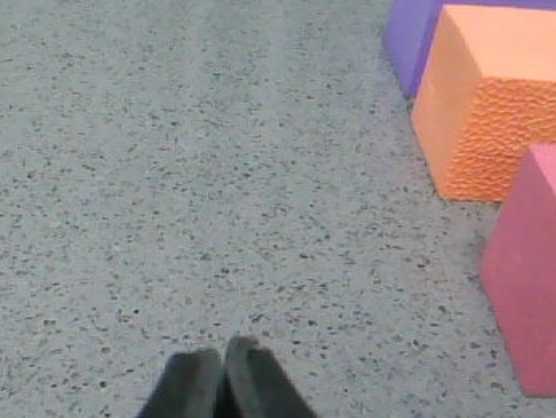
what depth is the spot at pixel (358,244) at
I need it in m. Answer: The depth is 0.310 m.
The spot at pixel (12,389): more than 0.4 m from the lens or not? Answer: No.
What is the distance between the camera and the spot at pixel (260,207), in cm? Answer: The depth is 32.1 cm.
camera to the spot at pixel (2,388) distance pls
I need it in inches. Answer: I'd estimate 9.3 in.
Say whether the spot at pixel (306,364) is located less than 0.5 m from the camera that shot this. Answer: Yes.
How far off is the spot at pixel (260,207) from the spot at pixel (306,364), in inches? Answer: Estimated: 3.3 in.
